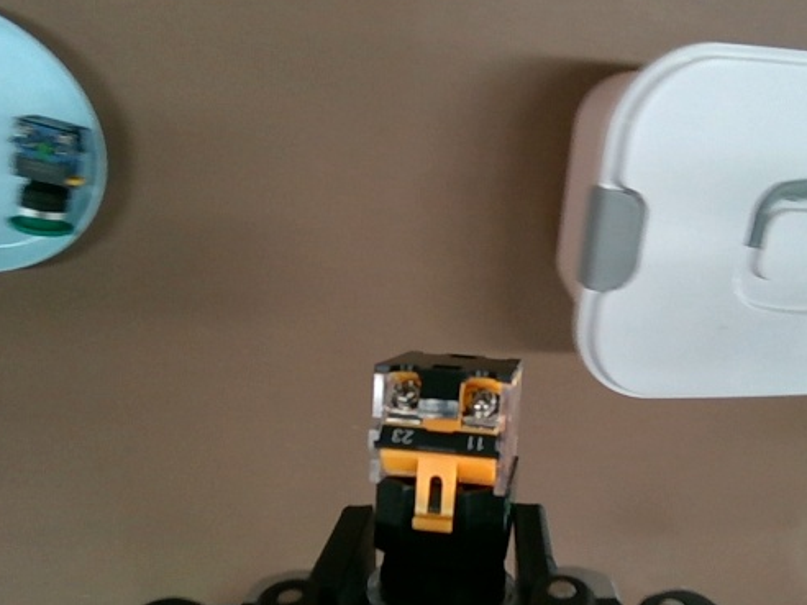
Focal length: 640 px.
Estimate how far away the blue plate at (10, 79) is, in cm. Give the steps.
Actual size ~ 15.8 cm
Edges: (30, 35), (30, 264)
Apparent size = 264 - 35 = 229 px
Distance = focal length * actual size / apparent size = 640 * 15.8 / 229 = 44.2 cm
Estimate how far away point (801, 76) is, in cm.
37.8
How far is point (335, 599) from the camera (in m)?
0.124
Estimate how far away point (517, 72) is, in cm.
49.4
